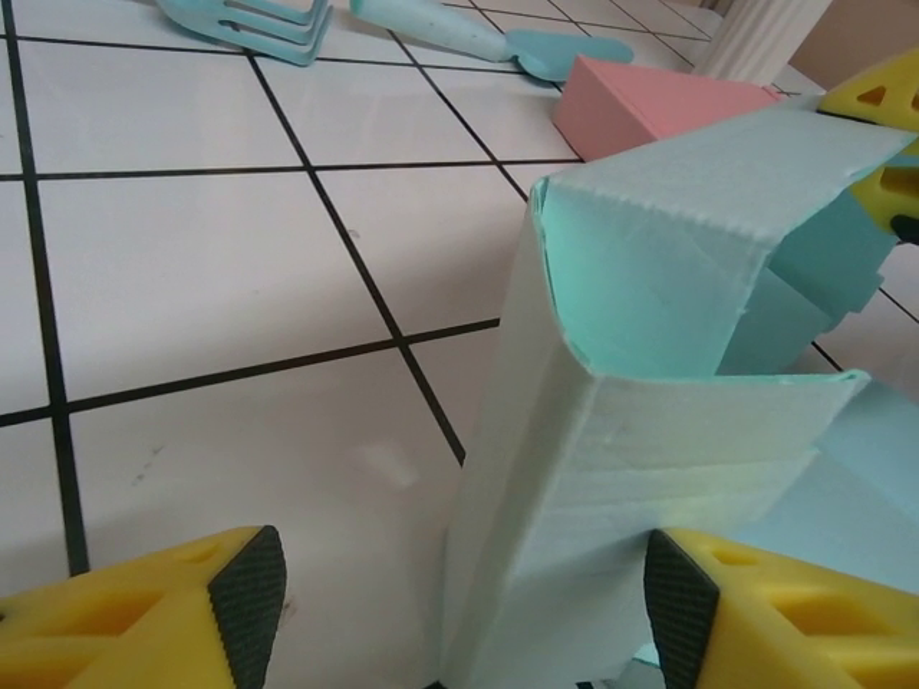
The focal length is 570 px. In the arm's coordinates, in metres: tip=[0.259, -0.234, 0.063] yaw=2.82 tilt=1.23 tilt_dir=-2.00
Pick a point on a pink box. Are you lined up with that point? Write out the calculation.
Pink box: pixel (618, 108)
Spot straight below the gripper: (465, 554)
Gap right in the image ≈ 0.087 m
Gap up in the image ≈ 0.249 m
Image right, in the arm's axes = (cos(yaw), sin(yaw)) = (cos(2.82), sin(2.82)) = (-0.949, 0.316)
Image up, in the arm's axes = (-sin(yaw), cos(yaw)) = (-0.316, -0.949)
Move = gap right * image right + gap up * image up = 0.087 * (-0.949, 0.316) + 0.249 * (-0.316, -0.949) = (-0.161, -0.209) m
Target = tip + move = (0.259, -0.234) + (-0.161, -0.209) = (0.098, -0.443) m
Length of the move = sqrt((-0.161)^2 + (-0.209)^2) = 0.264 m
Lined up (within 0.02 m)? 0.264 >= 0.02, so no
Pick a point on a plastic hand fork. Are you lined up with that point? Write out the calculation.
Plastic hand fork: pixel (282, 32)
Spot straight below the gripper: (465, 554)
Gap right in the image ≈ -0.091 m
Gap up in the image ≈ 0.304 m
Image right, in the arm's axes = (cos(yaw), sin(yaw)) = (cos(2.82), sin(2.82)) = (-0.949, 0.316)
Image up, in the arm's axes = (-sin(yaw), cos(yaw)) = (-0.316, -0.949)
Move = gap right * image right + gap up * image up = -0.091 * (-0.949, 0.316) + 0.304 * (-0.316, -0.949) = (-0.010, -0.317) m
Target = tip + move = (0.259, -0.234) + (-0.010, -0.317) = (0.249, -0.551) m
Length of the move = sqrt((-0.010)^2 + (-0.317)^2) = 0.317 m
Lined up (within 0.02 m)? 0.317 >= 0.02, so no
